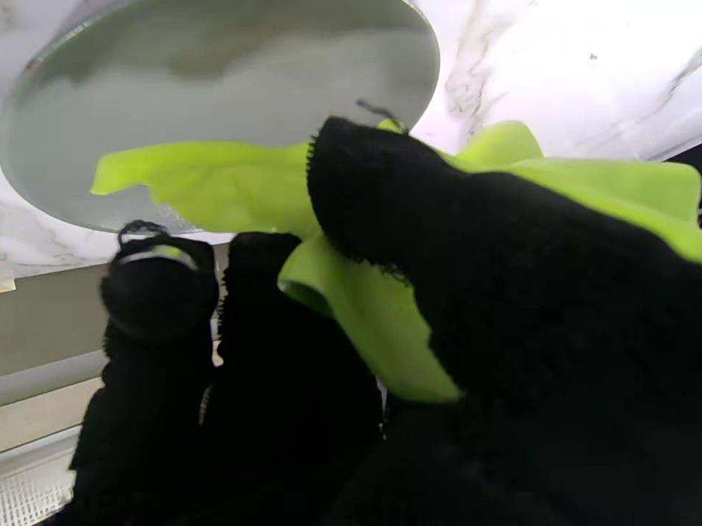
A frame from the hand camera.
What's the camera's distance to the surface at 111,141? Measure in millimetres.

About 139 millimetres.

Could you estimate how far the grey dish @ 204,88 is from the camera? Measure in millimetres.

About 139 millimetres.

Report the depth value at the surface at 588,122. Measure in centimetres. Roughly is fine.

About 36 centimetres.

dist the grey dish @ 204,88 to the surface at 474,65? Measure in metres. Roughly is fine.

About 0.14 metres.

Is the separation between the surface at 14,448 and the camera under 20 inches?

Yep.

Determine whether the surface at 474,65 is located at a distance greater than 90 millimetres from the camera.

Yep.

